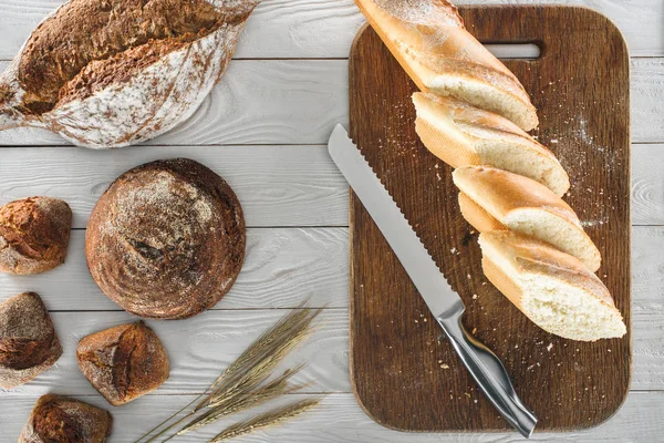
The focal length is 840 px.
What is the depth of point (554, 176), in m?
0.76
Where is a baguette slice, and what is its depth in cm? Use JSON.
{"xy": [484, 141], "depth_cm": 72.3}
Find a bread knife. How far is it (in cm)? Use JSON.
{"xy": [429, 282], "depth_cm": 79.3}
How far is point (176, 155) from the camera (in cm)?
81.6
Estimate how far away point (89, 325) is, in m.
0.82
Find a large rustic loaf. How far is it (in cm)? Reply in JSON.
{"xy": [166, 239], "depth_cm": 74.0}
